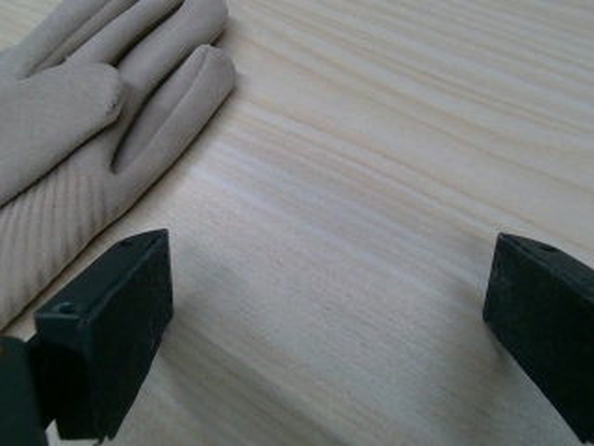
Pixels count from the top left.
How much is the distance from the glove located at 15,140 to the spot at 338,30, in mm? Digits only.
121

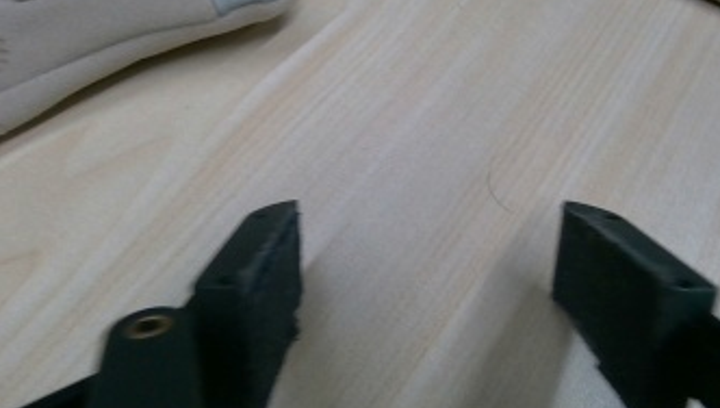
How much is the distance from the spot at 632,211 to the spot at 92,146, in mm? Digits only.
144

